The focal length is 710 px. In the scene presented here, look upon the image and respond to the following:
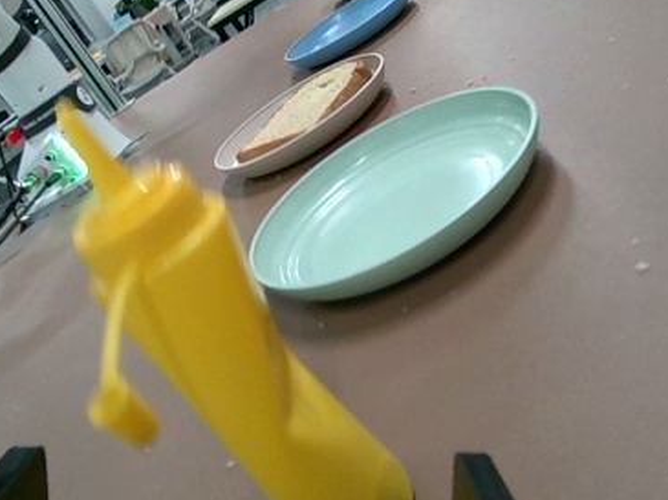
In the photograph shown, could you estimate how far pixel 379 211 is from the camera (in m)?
0.463

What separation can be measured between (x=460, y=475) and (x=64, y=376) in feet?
1.507

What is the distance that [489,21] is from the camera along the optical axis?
69.3 centimetres

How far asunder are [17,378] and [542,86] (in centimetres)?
47.6

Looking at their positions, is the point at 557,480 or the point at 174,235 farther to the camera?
the point at 557,480

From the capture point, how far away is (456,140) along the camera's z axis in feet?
1.586

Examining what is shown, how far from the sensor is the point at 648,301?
277mm

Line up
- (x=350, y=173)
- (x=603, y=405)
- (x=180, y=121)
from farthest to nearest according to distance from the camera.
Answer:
1. (x=180, y=121)
2. (x=350, y=173)
3. (x=603, y=405)

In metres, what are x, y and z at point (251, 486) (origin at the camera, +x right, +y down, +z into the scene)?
(-0.036, 0.103, 0.315)

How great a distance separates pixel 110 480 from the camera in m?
0.383

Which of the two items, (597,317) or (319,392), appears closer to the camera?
(319,392)

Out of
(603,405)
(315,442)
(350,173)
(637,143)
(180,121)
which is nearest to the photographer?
(315,442)

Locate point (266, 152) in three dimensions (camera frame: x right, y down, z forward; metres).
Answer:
(-0.067, -0.096, 0.691)

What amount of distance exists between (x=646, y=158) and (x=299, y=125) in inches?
14.63

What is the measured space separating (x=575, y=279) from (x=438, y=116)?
0.732 feet

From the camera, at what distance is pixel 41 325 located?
67.0 centimetres

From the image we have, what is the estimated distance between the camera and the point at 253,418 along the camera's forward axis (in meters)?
0.217

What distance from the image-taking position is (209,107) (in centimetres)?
113.2

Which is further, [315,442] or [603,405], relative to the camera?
[603,405]

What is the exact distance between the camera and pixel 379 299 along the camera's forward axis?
1.260 ft

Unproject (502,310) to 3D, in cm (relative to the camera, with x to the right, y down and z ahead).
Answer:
(7.5, 2.7, 32.1)

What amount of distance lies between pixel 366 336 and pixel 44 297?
497 millimetres

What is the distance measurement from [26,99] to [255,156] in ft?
2.044
